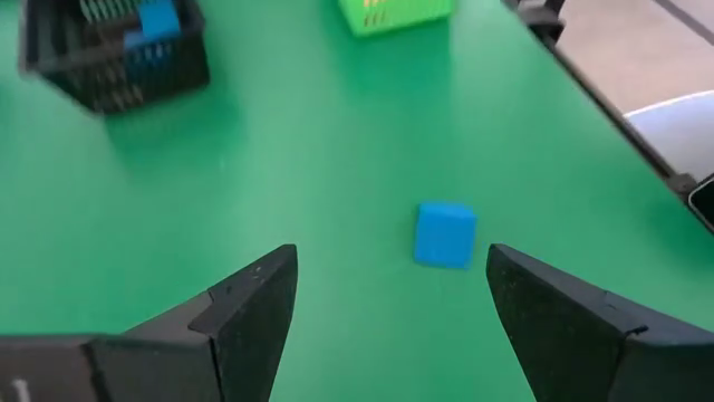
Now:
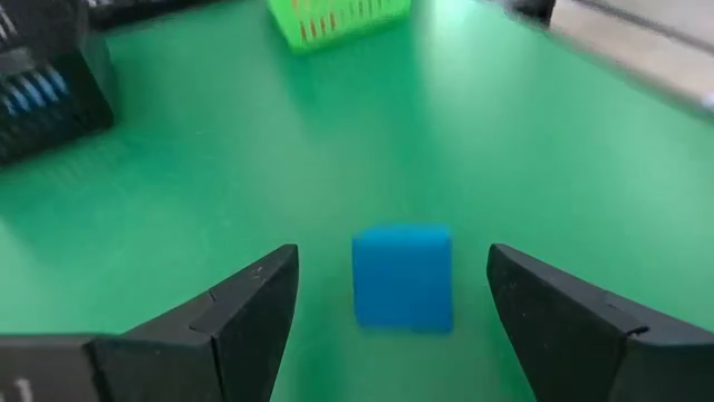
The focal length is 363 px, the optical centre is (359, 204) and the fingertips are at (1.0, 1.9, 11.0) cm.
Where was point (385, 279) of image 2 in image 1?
[429, 237]
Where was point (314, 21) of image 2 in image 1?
[376, 14]
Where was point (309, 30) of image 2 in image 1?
[371, 20]
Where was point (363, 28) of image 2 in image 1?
[414, 22]
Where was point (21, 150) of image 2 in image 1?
[132, 101]
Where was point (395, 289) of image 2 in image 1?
[435, 243]
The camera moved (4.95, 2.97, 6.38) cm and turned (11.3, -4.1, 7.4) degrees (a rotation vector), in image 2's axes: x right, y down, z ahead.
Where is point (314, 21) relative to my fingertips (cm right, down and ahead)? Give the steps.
Match in image 1: (376, 14)
Lens distortion: small
Without the rotation = (376, 14) rotated by (-11.3, 4.1, -7.4) degrees = (381, 95)
Parallax in y = 95 − 21 = 74 px
Pixels from centre = 95 − 204 = -109 px
Depth = (focal length × move down − pixels from centre × move ahead) / parallax = (363 × 2.97 − (-109) × 6.38) / 74 = (1078.11 − (-695.42)) / 74 = 1773.53 / 74 = 24.0 cm
Right of the camera = (x − centre x) × depth / focal length = (314 − 359) × 24.0 / 363 = -3.0 cm
Down from the camera = (y − centre y) × depth / focal length = (21 − 204) × 24.0 / 363 = -12.1 cm
From the fingertips = (right, down, depth) − fingertips = (-3.0, -12.1, 24.0) − (1.0, 1.9, 11.0) = (-4.0, -14.0, 13.0) cm
Between the fingers? no
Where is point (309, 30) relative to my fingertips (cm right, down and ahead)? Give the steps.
Match in image 1: (371, 20)
Lens distortion: small
Without the rotation = (371, 20) rotated by (-11.3, 4.1, -7.4) degrees = (378, 101)
Parallax in y = 101 − 30 = 71 px
Pixels from centre = 101 − 204 = -103 px
Depth = (focal length × move down − pixels from centre × move ahead) / parallax = (363 × 2.97 − (-103) × 6.38) / 71 = (1078.11 − (-657.14)) / 71 = 1735.25 / 71 = 24.4 cm
Right of the camera = (x − centre x) × depth / focal length = (309 − 359) × 24.4 / 363 = -3.4 cm
Down from the camera = (y − centre y) × depth / focal length = (30 − 204) × 24.4 / 363 = -11.7 cm
From the fingertips = (right, down, depth) − fingertips = (-3.4, -11.7, 24.4) − (1.0, 1.9, 11.0) = (-4.4, -13.6, 13.4) cm
Between the fingers? no
